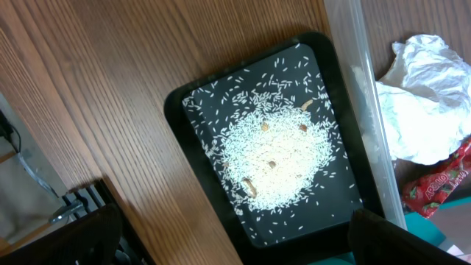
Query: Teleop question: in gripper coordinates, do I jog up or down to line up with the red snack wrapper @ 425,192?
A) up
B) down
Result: B
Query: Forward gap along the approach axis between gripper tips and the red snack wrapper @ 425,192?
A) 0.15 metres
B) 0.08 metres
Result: A
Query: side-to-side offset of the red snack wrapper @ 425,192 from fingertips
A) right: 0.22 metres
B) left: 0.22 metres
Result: A
